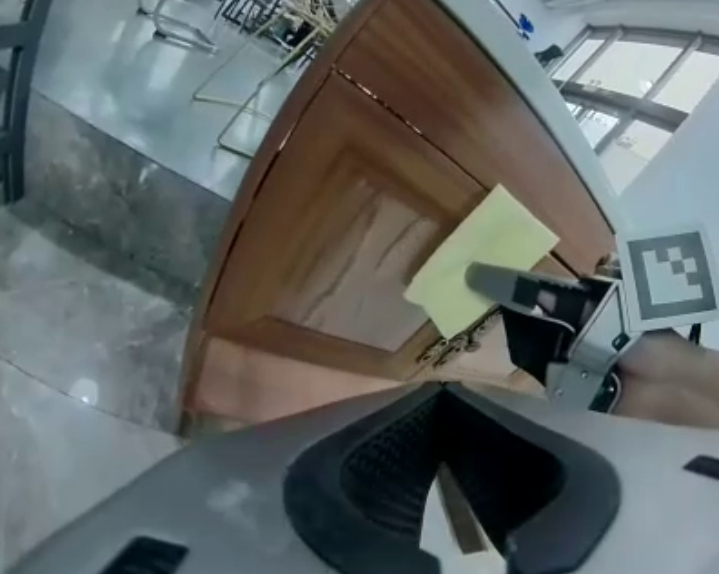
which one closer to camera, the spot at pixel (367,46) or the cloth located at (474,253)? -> spot at pixel (367,46)
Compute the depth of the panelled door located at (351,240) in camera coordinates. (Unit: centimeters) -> 23.5
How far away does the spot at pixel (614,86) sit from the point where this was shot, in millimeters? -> 2214
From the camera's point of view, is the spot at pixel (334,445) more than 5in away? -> No
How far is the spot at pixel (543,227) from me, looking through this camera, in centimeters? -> 19.3
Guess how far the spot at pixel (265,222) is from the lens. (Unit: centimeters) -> 21.3
